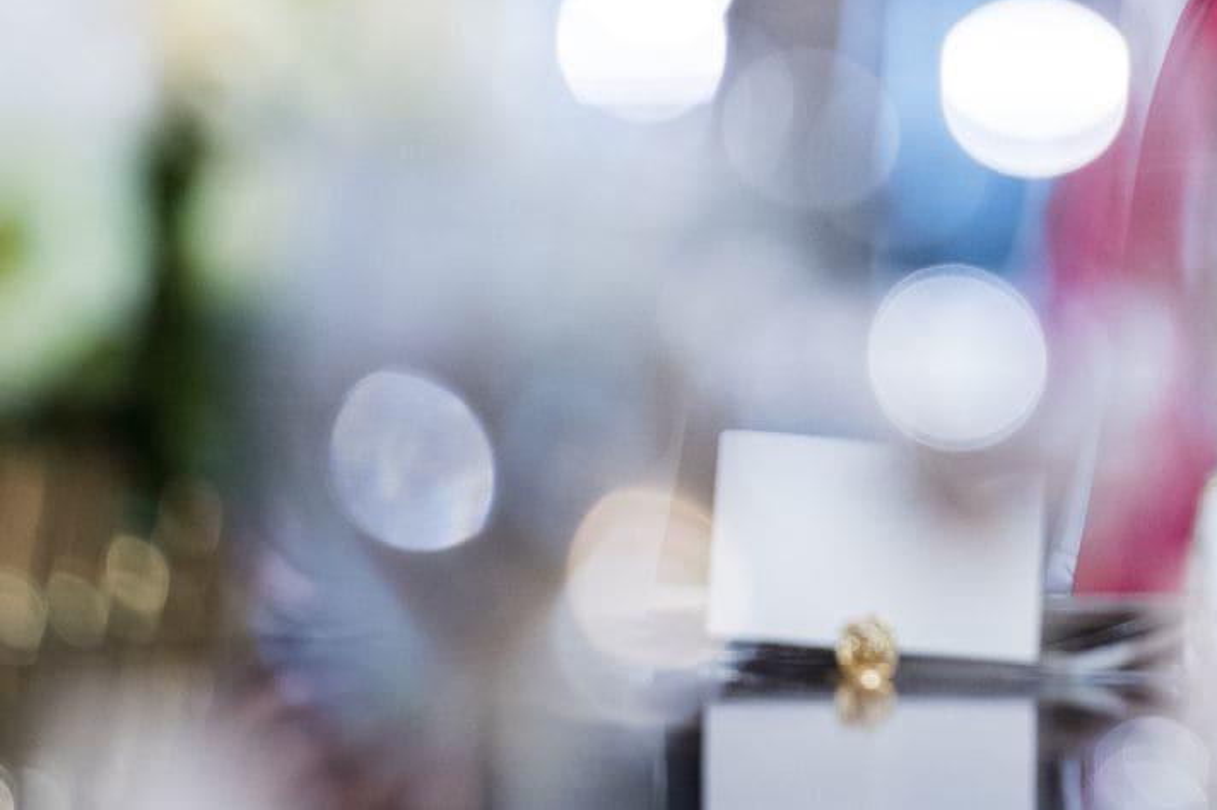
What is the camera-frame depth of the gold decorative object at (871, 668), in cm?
304.5
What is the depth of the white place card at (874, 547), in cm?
306.3
